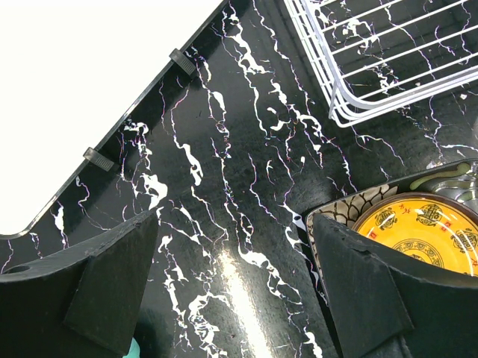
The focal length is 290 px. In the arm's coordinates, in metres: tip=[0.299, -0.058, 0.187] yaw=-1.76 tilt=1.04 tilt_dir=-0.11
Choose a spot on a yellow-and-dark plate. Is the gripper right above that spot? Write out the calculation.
Yellow-and-dark plate: pixel (427, 227)
Spot straight below the gripper: (256, 225)
Gap right in the picture ≈ 0.172 m
Gap up in the picture ≈ 0.000 m
Picture right, in the arm's axes = (cos(yaw), sin(yaw)) = (cos(-1.76), sin(-1.76)) = (-0.188, -0.982)
Picture up, in the arm's axes = (-sin(yaw), cos(yaw)) = (0.982, -0.188)
Move = gap right × picture right + gap up × picture up = 0.172 × (-0.188, -0.982) + 0.000 × (0.982, -0.188) = (-0.032, -0.169) m
New position = tip + move = (0.299, -0.058) + (-0.032, -0.169) = (0.267, -0.227) m
Length of the move = √((-0.032)² + (-0.169)²) = 0.172 m
Lined up (within 0.02 m)? 0.172 ≥ 0.02, so no
